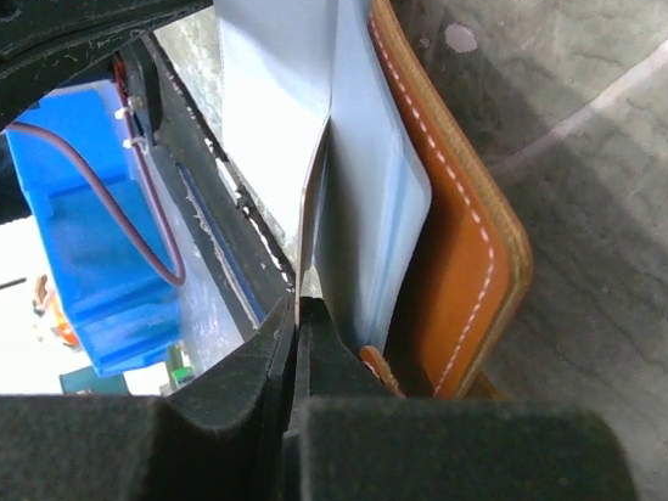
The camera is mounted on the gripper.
**Question:** Estimate depth: point (267, 103).
A. 16.0 cm B. 32.4 cm C. 132.0 cm D. 65.4 cm
**Answer:** A

**Question:** Depth of point (660, 477) from the viewer?
A. 16.7 cm B. 9.2 cm
**Answer:** B

**Question:** Please report the distance between the lens and point (57, 257).
A. 53.3 cm B. 31.5 cm C. 89.9 cm
**Answer:** A

**Question:** Which object has the greater depth, point (262, 218) or point (22, 254)?
A. point (262, 218) B. point (22, 254)
**Answer:** B

**Question:** What's the length of the vector from point (660, 477) to point (262, 218)?
A. 35.3 cm B. 18.3 cm
**Answer:** B

**Question:** Let me know the depth of point (500, 286).
A. 18.9 cm B. 9.0 cm C. 4.3 cm D. 39.9 cm
**Answer:** B

